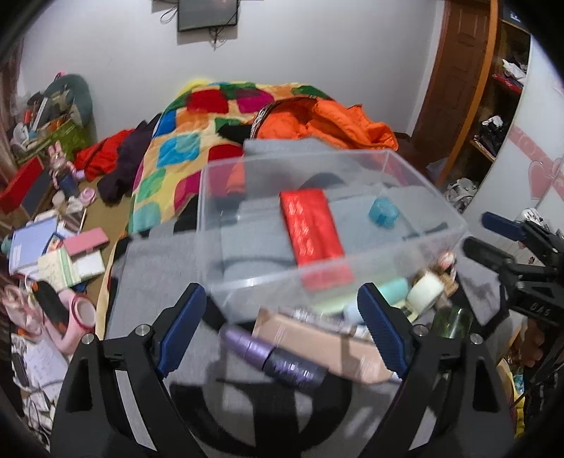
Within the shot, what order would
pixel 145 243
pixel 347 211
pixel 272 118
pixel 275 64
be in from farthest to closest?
pixel 275 64 > pixel 272 118 > pixel 347 211 > pixel 145 243

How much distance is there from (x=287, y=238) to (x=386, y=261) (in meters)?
0.120

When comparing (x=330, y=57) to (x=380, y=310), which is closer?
(x=380, y=310)

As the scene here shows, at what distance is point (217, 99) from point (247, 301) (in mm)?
747

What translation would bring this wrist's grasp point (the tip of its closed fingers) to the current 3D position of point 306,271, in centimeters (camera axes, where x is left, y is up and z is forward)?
(-1.6, 0.7, 0.5)

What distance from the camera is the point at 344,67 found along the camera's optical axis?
1400mm

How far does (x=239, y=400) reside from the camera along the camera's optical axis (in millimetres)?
125

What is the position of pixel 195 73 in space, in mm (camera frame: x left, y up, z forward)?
(620, 1102, 1170)

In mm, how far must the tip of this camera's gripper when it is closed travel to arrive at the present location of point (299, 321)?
49

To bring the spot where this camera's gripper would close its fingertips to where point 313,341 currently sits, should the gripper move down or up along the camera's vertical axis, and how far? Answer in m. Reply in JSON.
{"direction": "down", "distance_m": 0.053}

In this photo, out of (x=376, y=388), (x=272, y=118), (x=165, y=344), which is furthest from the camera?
(x=272, y=118)

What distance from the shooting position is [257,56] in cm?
120.6

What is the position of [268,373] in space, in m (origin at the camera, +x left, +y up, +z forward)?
(0.010, -0.106, 0.131)

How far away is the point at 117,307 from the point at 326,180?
303 mm

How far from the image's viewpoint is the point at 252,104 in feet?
2.237

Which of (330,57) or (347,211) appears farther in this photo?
(330,57)

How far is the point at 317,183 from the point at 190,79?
1.531 m

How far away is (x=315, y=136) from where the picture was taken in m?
0.444

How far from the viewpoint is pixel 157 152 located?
0.525 meters

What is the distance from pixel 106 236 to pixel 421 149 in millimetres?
2653

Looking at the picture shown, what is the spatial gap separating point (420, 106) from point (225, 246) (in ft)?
8.340

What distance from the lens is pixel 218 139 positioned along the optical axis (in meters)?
0.567

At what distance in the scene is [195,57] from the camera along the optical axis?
106.8cm

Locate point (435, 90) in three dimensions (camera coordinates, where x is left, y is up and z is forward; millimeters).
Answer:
(-1541, 1379, 1432)

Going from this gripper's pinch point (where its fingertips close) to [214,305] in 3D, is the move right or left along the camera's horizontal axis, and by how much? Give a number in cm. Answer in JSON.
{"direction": "left", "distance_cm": 6.3}

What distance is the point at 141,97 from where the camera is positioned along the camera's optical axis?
44.51 inches

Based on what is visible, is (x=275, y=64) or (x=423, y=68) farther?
(x=423, y=68)
